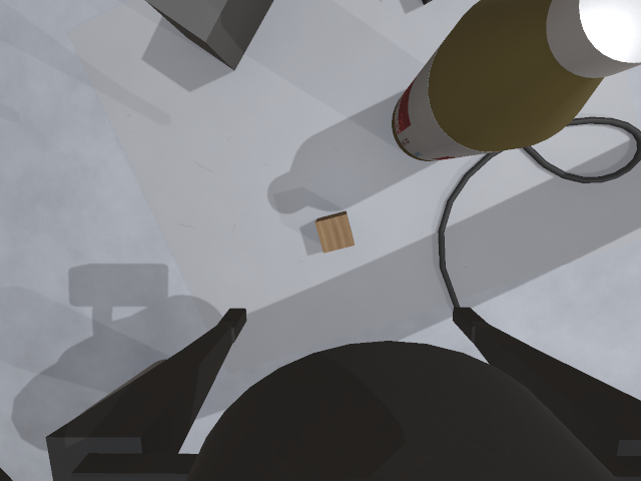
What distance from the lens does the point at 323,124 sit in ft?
0.890

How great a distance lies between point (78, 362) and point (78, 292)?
73 mm

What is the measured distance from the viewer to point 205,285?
304mm

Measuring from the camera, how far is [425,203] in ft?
0.913

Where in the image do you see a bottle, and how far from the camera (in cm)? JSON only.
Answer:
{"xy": [514, 74], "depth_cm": 11.0}

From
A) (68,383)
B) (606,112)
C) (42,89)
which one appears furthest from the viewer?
(68,383)

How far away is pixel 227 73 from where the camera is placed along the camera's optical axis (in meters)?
0.268

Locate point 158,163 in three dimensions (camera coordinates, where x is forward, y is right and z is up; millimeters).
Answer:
(285, -138, 65)

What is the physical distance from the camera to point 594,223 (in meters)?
0.273

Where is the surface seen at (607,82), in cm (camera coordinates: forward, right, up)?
(25.3, 21.7, 11.9)

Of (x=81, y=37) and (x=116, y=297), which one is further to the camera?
(x=116, y=297)

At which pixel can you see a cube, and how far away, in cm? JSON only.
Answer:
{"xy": [335, 231], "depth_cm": 26.2}

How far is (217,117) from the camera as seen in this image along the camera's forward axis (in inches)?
10.83

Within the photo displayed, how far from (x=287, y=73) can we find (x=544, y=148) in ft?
0.695

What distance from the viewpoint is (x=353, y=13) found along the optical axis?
0.254 meters

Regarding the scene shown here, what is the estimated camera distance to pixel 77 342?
0.324 m

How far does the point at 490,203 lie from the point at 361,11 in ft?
0.596

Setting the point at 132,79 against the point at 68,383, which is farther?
the point at 68,383

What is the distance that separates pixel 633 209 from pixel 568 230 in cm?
5.1
